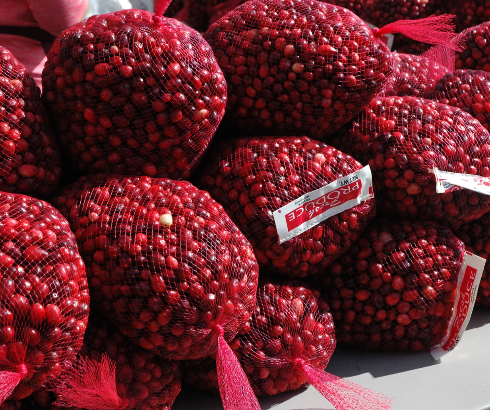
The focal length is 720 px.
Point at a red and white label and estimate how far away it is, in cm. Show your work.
Location: (462, 303)
Edge pixels: (441, 357), (477, 256)
Span in the image = √((477 - 441)² + (357 - 256)²) = 107 px
Physical span ≈ 11.8 cm
Depth = focal length · physical span / span in the image = 720 · 11.8 / 107 = 79.4 cm
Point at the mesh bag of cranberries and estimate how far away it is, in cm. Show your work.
Location: (280, 187)
Edge pixels: (216, 148), (347, 246)
Span in the image = √((347 - 216)² + (246 - 148)²) = 164 px
Physical span ≈ 17.0 cm
Depth = focal length · physical span / span in the image = 720 · 17.0 / 164 = 74.6 cm
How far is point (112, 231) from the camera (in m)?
0.661
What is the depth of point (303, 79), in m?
0.751
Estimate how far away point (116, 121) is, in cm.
68.3
